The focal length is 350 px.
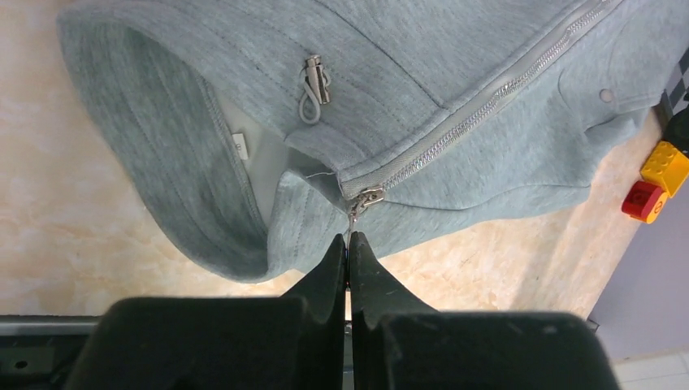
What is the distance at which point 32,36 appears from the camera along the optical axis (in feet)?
0.636

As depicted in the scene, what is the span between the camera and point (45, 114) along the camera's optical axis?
20.8cm

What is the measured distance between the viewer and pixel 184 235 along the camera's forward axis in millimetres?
252

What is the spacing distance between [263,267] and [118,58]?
0.538ft

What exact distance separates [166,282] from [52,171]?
112 millimetres

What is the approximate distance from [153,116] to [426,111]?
6.78 inches

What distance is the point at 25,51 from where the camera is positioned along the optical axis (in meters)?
0.195

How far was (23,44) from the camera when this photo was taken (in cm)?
19.3

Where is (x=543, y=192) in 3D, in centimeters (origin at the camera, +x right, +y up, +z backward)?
(22.0, 0.3, -39.9)

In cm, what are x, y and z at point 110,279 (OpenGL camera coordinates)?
(-17.8, -6.3, -25.8)

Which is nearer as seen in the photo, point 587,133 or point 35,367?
point 35,367

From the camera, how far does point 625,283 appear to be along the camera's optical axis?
75.7cm

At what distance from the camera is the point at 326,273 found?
9.9 centimetres

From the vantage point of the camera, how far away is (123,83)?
21.0 cm

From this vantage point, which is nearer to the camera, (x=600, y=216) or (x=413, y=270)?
(x=413, y=270)

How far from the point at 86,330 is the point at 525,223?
20.20 inches

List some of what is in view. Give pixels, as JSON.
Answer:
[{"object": "zip", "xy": [483, 110]}]

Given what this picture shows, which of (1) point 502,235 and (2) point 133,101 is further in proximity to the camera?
(1) point 502,235
